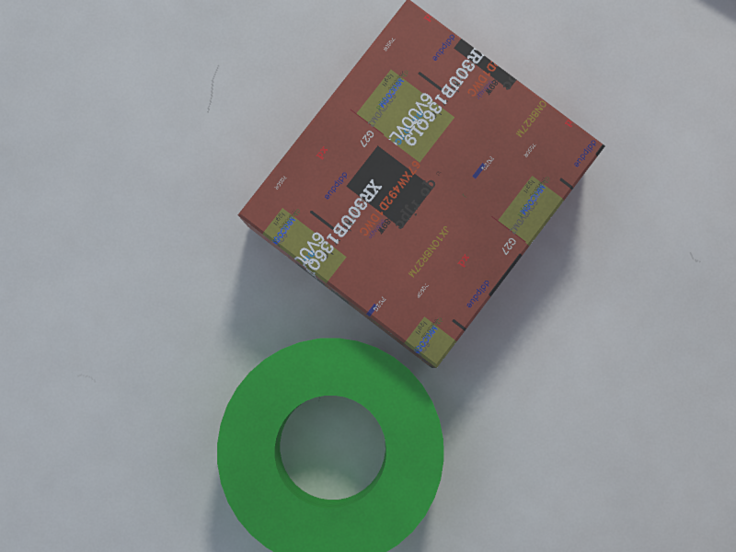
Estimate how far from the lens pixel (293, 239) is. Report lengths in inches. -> 11.6 in
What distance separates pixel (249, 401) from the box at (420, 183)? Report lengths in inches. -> 3.1 in
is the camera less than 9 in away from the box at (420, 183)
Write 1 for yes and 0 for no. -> 0
